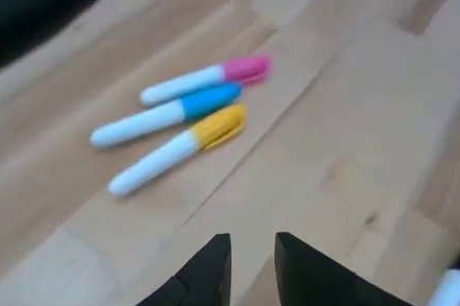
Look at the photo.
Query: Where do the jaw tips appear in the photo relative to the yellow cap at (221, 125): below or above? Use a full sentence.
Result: In the photo, the jaw tips are below the yellow cap at (221, 125).
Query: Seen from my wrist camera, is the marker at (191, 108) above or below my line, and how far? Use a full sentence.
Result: The up/down move of the end effector in its own frame that lines it up with the marker at (191, 108) is 3.5cm up.
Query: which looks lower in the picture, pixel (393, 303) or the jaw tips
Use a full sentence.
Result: Pixel (393, 303) is lower in the picture.
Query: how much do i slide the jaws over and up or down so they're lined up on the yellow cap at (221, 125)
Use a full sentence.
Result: The planar move that aligns the end effector with the yellow cap at (221, 125) is 1.2cm to the left and 2.6cm up.
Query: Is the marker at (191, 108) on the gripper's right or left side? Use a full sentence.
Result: Relative to my fingers, the marker at (191, 108) is on my left.
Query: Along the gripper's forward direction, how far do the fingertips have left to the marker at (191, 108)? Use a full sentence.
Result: For the fingertips to be even with the marker at (191, 108), the arm must advance 9.5cm.
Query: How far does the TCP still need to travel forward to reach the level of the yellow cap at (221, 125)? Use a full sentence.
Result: The forward offset of the yellow cap at (221, 125) from the gripper's fingertips along the gripper's pointing direction is 8.9cm.
